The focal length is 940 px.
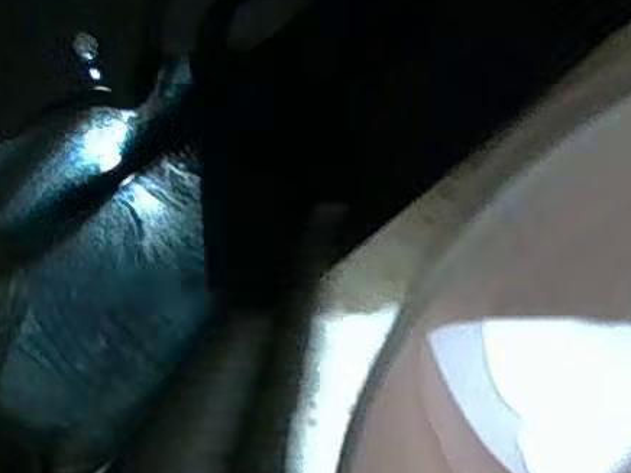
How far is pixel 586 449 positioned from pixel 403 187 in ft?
0.188

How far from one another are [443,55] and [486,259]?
30 mm

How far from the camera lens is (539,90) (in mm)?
127

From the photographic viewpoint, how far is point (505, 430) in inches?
5.89

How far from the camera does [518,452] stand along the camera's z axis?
0.497 ft

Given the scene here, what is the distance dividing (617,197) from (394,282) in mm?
35

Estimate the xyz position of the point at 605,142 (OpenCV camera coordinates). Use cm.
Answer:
(4.1, -1.3, 12.8)

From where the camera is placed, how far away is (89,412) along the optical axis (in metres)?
0.148

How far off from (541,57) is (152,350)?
7.0 centimetres

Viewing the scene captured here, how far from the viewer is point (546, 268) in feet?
0.449

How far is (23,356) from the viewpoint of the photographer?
5.67 inches

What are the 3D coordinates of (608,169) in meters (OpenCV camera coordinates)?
(0.042, -0.010, 0.130)

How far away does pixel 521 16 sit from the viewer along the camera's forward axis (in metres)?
0.123

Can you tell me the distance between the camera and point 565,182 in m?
0.130

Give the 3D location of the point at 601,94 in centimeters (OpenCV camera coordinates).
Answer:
(4.0, -2.0, 12.7)

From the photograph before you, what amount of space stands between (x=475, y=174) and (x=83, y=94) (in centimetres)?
5.3

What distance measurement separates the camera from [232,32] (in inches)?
4.90

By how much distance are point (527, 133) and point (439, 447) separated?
2.02 inches
